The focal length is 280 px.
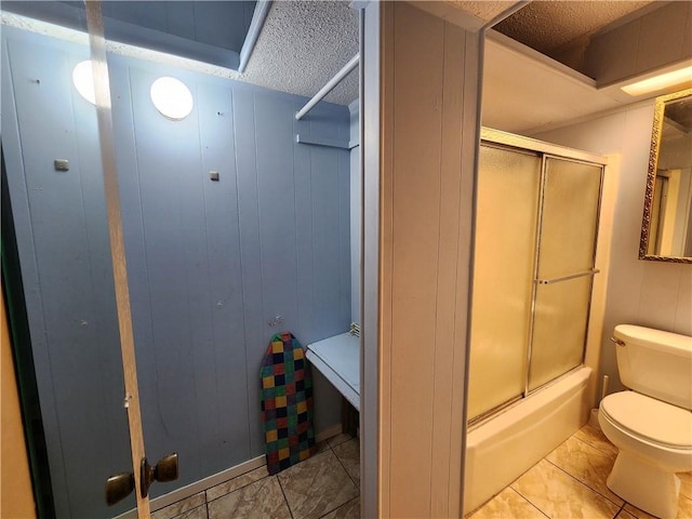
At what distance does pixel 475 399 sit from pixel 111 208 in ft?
5.31

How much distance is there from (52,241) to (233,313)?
0.81m

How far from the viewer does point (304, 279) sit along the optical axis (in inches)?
72.0

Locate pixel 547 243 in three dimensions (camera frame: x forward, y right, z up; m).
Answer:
(1.62, 1.15, 0.09)

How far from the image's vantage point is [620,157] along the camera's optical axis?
1812 millimetres

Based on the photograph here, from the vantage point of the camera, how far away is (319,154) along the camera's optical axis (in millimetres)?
1797

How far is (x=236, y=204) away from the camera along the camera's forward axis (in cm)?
157

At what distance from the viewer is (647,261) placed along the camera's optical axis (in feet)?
5.75

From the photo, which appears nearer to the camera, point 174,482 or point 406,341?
point 406,341

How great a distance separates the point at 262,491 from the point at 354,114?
7.66 ft

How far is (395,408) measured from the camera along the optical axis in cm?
94

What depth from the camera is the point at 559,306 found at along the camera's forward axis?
177 centimetres

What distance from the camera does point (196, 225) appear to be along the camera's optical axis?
1.48 metres

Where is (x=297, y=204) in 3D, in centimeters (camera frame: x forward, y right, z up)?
(175, -30, 34)

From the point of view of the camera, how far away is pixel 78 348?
1.12 m

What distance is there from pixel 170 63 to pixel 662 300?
2985 mm

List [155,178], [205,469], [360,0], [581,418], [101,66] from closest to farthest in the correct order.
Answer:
[101,66] → [360,0] → [155,178] → [205,469] → [581,418]

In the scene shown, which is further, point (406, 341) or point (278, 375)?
point (278, 375)

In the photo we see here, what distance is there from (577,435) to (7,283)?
2841mm

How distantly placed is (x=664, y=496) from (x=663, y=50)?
207 centimetres

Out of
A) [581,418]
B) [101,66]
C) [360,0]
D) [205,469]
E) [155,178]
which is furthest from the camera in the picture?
[581,418]

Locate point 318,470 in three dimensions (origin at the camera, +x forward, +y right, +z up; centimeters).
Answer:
(175, -17, -130)
